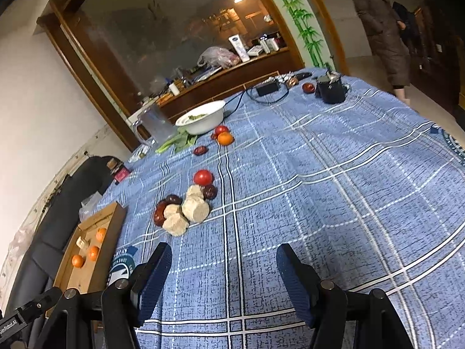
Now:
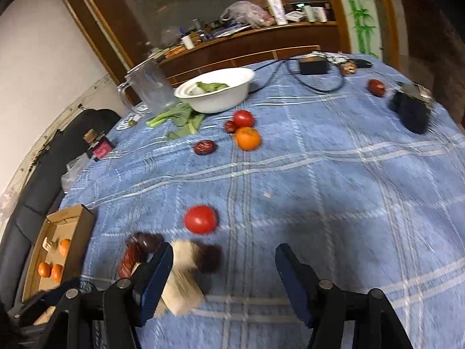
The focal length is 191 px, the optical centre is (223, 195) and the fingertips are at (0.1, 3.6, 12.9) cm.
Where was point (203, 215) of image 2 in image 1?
[204, 173]
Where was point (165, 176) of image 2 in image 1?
[177, 171]
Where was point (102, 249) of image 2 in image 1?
[136, 223]
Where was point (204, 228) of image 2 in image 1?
[206, 180]
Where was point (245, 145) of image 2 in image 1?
[224, 142]
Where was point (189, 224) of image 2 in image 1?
[197, 179]
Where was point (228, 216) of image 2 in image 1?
[219, 173]
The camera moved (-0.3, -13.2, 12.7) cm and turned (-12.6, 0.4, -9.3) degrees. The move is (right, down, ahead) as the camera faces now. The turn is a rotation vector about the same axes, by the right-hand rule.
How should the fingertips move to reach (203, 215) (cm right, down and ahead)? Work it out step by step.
Match in image 1: (204, 173)
Lens distortion: small
With the camera's turn undone = (204, 173) rotated by (12.6, -0.4, 9.3) degrees = (209, 126)
Shift in y = 126 - 215 = -89 px
Pixels from centre = 126 - 195 = -69 px
Depth = (focal length × move down - pixels from centre × move ahead) / shift = (191 × (-13.2) - (-69) × 12.7) / (-89) = (-2521.2 - (-876.3)) / (-89) = -1644.9 / (-89) = 18.5 cm
Right of the camera = (x - centre x) × depth / focal length = (203 - 223) × 18.5 / 191 = -1.9 cm
Down from the camera = (y - centre y) × depth / focal length = (215 - 195) × 18.5 / 191 = 1.9 cm
Offset = (right, down, depth) - fingertips = (-1.9, 1.9, 18.5) - (0.1, 3.6, 12.9) = (-2.0, -1.7, 5.6) cm
Between the fingers? no
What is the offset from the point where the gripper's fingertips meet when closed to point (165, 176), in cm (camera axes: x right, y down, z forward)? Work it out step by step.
Match in image 1: (177, 171)
Lens distortion: small
With the camera's turn undone = (177, 171) rotated by (12.6, -0.4, 9.3) degrees = (181, 119)
Shift in y = 119 - 176 = -57 px
Pixels from centre = 119 - 195 = -76 px
Depth = (focal length × move down - pixels from centre × move ahead) / shift = (191 × (-13.2) - (-76) × 12.7) / (-57) = (-2521.2 - (-965.2)) / (-57) = -1556 / (-57) = 27.3 cm
Right of the camera ≈ -8.6 cm
Down from the camera ≈ -2.8 cm
Offset = (right, down, depth) - fingertips = (-8.6, -2.8, 27.3) - (0.1, 3.6, 12.9) = (-8.7, -6.4, 14.4) cm
Between the fingers? no
